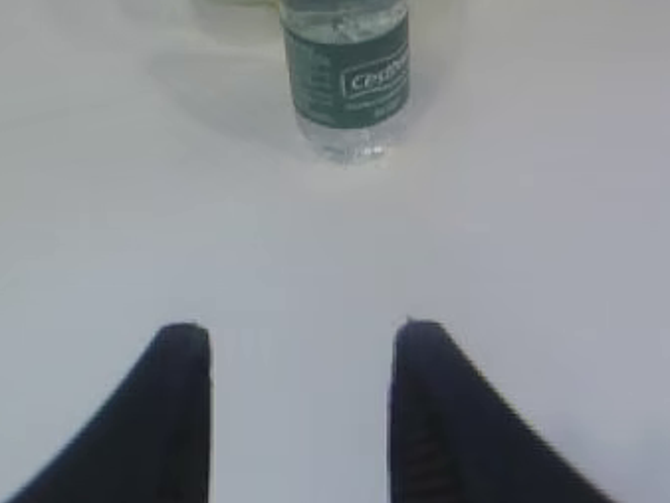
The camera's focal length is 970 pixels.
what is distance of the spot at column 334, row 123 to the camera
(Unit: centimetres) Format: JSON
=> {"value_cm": 42.4}
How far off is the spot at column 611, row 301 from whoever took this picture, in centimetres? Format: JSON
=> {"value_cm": 39.8}
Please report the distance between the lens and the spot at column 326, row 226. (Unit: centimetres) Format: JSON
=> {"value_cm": 43.3}
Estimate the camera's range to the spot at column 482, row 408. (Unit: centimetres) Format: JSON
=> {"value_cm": 9.8}
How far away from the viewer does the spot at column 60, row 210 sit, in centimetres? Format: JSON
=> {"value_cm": 45.2}
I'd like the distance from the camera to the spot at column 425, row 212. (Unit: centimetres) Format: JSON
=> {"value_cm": 43.4}
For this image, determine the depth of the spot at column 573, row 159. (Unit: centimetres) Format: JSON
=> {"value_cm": 44.6}
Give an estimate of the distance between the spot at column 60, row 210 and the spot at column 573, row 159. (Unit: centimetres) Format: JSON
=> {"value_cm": 23.7}
